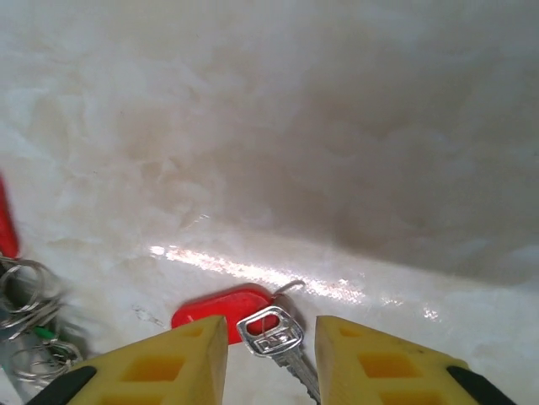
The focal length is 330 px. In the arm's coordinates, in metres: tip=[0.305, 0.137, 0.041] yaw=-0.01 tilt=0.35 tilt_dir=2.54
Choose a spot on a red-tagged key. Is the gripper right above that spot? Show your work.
Red-tagged key: pixel (237, 303)
Going straight down, the gripper lands at: (296, 278)
Gap right in the picture ~ -0.023 m
Gap up in the picture ~ -0.013 m
Picture right, in the arm's axes = (cos(yaw), sin(yaw)) = (cos(-0.01), sin(-0.01)) = (1.000, -0.010)
Picture up, in the arm's axes = (-sin(yaw), cos(yaw)) = (0.010, 1.000)
Move = gap right * picture right + gap up * picture up = -0.023 * (1.000, -0.010) + (-0.013) * (0.010, 1.000) = (-0.023, -0.013) m
New position = tip + move = (0.305, 0.137) + (-0.023, -0.013) = (0.282, 0.124) m
Length of the move = sqrt((-0.023)**2 + (-0.013)**2) = 0.026 m
Lined up (within 0.02 m)? 0.026 >= 0.02, so no
